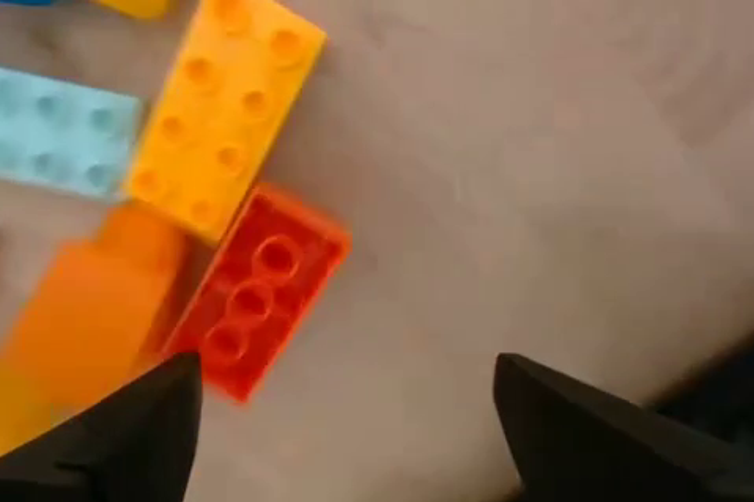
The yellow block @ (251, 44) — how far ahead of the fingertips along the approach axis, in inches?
1.6 in
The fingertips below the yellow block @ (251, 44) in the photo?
yes
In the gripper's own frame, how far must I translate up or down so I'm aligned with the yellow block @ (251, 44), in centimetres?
up 6.8 cm
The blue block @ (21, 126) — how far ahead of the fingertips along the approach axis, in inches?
2.3 in
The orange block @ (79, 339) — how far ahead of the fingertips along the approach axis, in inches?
1.1 in
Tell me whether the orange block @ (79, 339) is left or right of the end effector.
left
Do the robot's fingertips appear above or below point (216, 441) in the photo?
above
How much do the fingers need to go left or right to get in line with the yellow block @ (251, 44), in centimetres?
left 2.4 cm
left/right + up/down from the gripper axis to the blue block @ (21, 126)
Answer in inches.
left 3.7 in, then up 1.9 in
